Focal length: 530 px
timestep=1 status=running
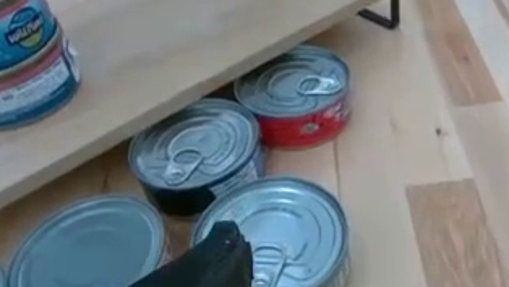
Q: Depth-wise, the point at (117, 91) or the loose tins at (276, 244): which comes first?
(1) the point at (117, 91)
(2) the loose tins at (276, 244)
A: 2
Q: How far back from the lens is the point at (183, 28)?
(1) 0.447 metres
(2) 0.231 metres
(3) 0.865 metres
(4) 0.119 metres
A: 1
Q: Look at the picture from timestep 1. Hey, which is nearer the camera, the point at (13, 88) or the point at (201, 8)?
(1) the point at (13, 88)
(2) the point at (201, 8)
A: 1
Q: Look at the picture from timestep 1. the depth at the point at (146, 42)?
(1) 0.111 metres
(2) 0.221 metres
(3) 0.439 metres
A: 3
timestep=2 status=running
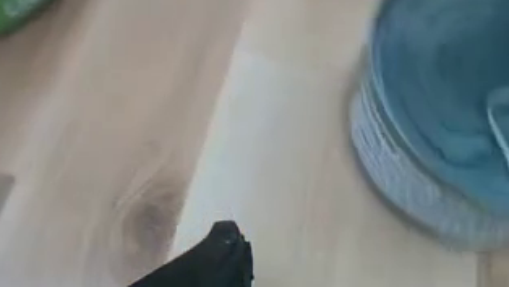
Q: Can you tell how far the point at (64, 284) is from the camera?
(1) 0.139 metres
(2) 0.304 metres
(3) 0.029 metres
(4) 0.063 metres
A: 1
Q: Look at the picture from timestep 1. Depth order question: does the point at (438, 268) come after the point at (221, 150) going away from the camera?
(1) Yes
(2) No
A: 2
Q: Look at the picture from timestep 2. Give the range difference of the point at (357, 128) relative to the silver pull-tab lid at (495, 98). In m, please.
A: 0.022 metres
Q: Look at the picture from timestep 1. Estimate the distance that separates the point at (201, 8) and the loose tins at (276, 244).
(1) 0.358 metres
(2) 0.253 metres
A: 2
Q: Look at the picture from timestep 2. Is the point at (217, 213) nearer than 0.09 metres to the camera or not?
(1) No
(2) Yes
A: 1
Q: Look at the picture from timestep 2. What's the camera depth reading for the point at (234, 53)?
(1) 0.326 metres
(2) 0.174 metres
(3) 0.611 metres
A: 2
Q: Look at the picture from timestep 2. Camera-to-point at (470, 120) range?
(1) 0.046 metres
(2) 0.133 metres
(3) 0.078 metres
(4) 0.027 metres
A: 2
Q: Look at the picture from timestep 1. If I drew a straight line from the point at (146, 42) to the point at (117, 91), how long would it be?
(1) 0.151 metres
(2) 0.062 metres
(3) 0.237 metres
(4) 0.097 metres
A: 2
